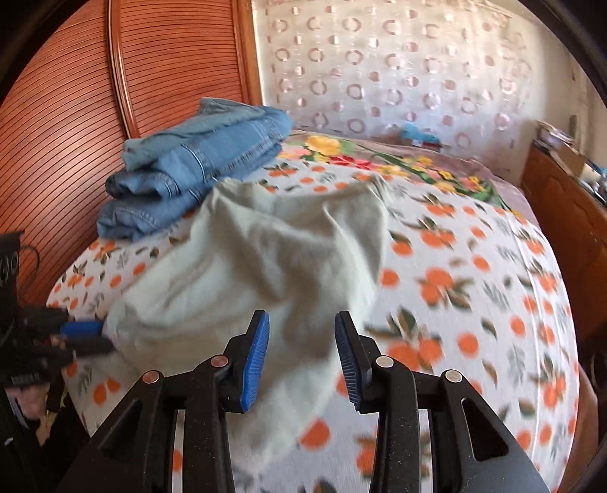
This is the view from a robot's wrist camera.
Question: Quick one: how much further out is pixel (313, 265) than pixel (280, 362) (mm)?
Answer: 38 mm

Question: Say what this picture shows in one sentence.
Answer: The picture shows a robotic gripper in front of a pale crumpled cloth and a pile of folded denim on a fruit-patterned cover in a room.

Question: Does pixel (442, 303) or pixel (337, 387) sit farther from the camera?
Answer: Pixel (442, 303)

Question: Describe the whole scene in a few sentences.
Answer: A pale, crumpled piece of fabric lies on a surface covered with a white cloth printed with orange fruit and green leaves, next to a stack of folded denim. Black gripper fingers with blue pads reach in from the bottom, and another black and blue device is at the left edge. Behind are reddish-brown slatted panels, a sheer curtain with a circle pattern, and a wooden piece of furniture with items on top.

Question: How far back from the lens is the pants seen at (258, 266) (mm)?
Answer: 181 mm

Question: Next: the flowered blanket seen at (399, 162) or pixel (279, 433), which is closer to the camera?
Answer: Pixel (279, 433)

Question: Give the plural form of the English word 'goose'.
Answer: The plural of 'goose' is 'geese'.

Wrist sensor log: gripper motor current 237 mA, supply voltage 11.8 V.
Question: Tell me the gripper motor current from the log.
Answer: The gripper motor current is 237 mA.

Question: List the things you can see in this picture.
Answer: There is a pale crumpled cloth, a stack of folded denim, a fruit-print cover, a colourful floral cloth, a patterned curtain, slatted wooden panels, wooden furniture on the right and black and blue grippers.

